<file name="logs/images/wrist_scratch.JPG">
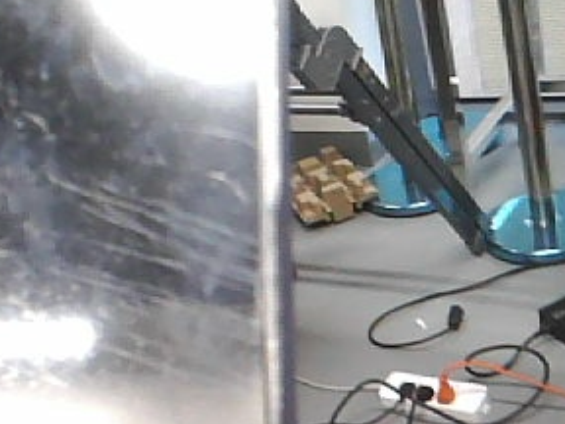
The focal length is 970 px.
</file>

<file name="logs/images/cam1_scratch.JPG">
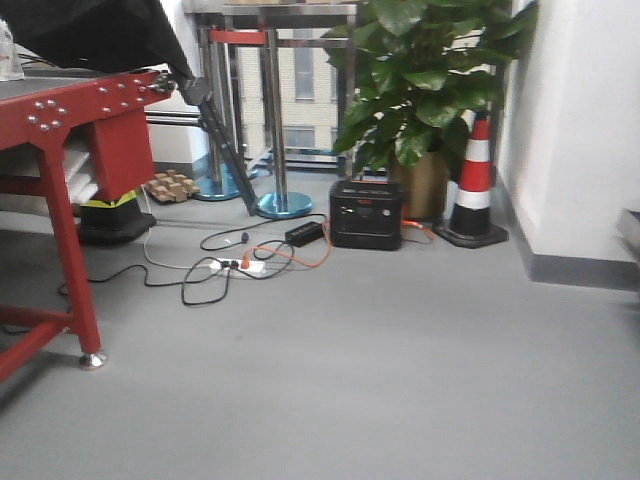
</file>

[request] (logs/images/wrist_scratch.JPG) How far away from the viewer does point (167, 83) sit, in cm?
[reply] 16.2 cm
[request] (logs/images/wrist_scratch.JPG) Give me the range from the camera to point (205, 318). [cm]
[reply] 15.9 cm
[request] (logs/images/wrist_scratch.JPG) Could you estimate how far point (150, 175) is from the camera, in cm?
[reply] 16.4 cm
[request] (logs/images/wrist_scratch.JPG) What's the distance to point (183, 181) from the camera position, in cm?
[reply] 16.2 cm
